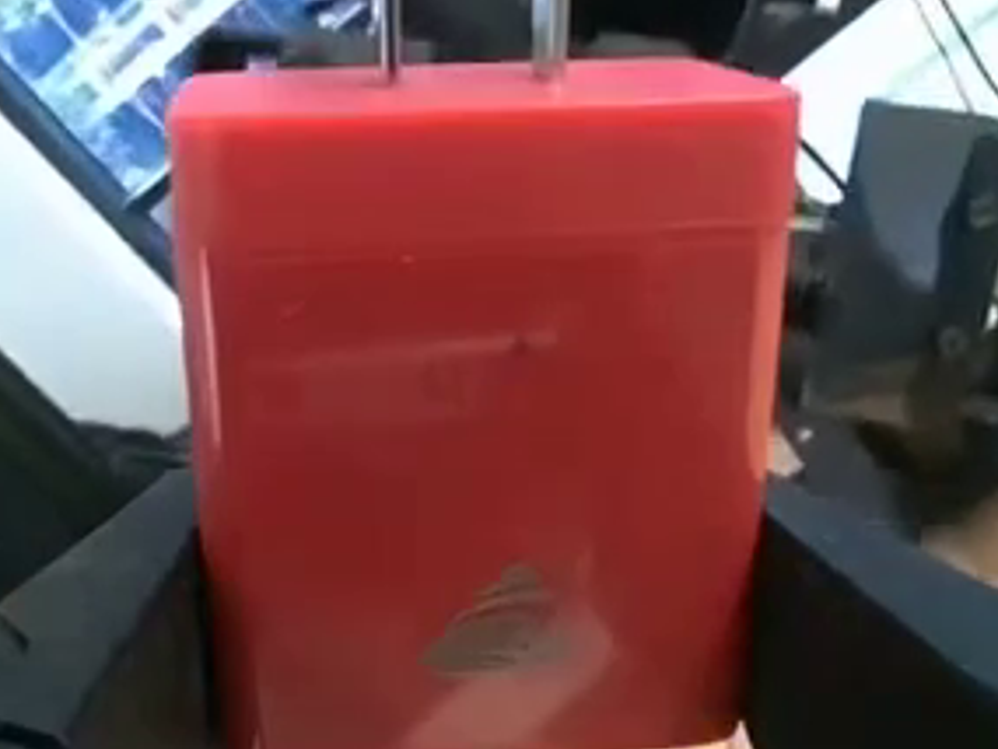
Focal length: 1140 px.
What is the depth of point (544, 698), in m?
0.090
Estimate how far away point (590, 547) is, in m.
0.086
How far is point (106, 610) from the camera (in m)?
0.075
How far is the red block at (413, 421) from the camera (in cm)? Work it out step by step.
Physical size: about 4.3 cm
Edge pixels: (194, 427), (768, 413)
Apparent size = sqrt((768 - 194)^2 + (427 - 413)^2) = 574 px
Depth = focal length * physical size / apparent size = 1140 * 4.3 / 574 = 8.5 cm
